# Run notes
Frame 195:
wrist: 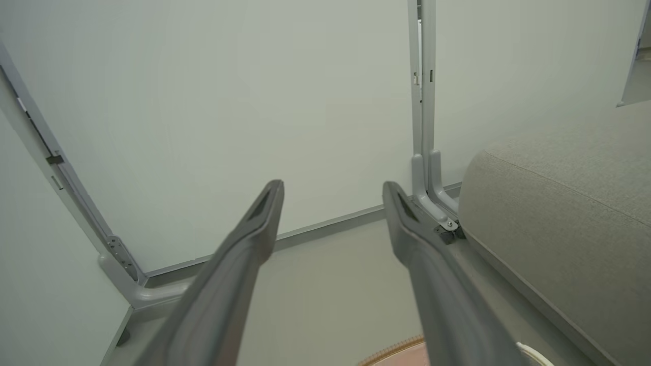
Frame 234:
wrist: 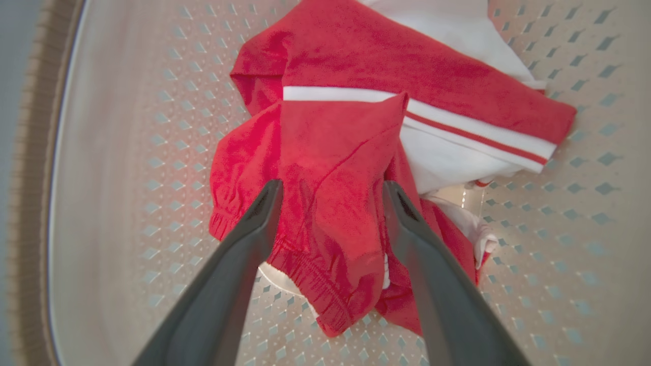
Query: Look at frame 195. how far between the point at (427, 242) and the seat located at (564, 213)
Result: approximately 48.8 centimeters
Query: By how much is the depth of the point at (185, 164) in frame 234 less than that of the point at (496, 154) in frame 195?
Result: 41.5 centimeters
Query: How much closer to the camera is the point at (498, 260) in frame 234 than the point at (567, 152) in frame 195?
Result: 27.4 centimeters
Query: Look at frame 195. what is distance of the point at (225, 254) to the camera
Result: approximately 7.1 centimeters
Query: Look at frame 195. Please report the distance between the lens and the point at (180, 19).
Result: approximately 55.1 centimeters
